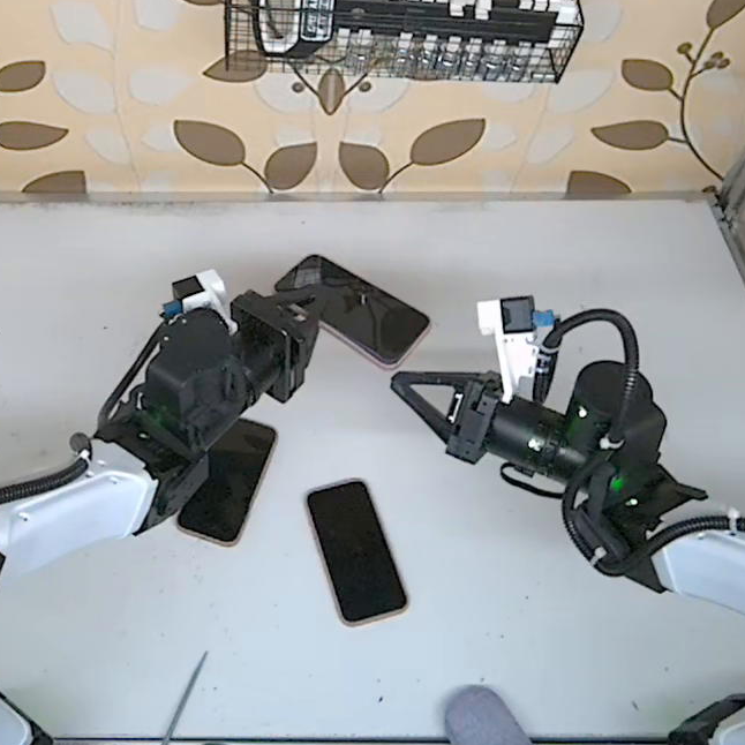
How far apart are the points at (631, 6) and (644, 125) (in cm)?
19.6
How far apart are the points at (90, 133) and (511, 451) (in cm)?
74.3
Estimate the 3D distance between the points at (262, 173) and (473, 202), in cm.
30.6
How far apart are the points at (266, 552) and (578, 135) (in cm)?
70.7
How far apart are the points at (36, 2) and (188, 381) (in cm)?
60.7
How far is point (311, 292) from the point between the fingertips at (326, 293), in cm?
1.8
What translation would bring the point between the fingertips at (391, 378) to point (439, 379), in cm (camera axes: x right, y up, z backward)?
3.9, 0.3, 3.5
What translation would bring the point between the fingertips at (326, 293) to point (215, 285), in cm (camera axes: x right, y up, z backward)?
-10.8, 0.8, 1.1
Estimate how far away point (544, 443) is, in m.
0.722
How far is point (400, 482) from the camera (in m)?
0.939
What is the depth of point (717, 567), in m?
0.576
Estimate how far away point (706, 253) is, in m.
1.177
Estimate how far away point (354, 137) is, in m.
1.184
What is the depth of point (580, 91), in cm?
112.1
